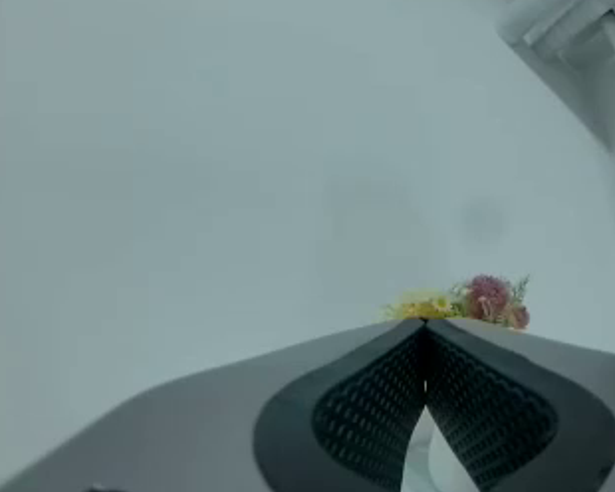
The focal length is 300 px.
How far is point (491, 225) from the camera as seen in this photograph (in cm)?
66.1

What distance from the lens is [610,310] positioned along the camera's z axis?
66.2 centimetres

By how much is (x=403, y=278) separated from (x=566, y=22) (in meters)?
1.148

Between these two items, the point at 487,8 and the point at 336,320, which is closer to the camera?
the point at 336,320

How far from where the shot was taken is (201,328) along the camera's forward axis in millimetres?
581

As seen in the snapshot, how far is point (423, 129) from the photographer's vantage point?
0.679 m

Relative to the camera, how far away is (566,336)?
0.638m

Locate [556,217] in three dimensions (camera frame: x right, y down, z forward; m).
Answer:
(0.727, -0.053, 0.686)

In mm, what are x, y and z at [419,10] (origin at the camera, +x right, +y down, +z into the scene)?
(316, -769, 739)

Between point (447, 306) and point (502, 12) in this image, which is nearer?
point (447, 306)

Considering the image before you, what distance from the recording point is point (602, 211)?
0.714m

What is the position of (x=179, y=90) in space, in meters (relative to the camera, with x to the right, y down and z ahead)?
(-0.305, -0.324, 0.634)

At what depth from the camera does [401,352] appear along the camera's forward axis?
0.318 ft

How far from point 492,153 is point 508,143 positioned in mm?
85

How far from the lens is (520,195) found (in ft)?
2.240

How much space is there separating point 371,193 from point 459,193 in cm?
23.2

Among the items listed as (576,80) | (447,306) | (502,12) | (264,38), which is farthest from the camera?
(576,80)

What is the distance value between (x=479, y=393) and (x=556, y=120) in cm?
116.3

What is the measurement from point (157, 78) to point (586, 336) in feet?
4.365

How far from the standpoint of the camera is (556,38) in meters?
0.697

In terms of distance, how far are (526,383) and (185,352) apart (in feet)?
1.974

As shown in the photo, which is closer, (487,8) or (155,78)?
(155,78)

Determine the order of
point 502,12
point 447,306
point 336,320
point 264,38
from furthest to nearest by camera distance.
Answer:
point 502,12 → point 264,38 → point 336,320 → point 447,306
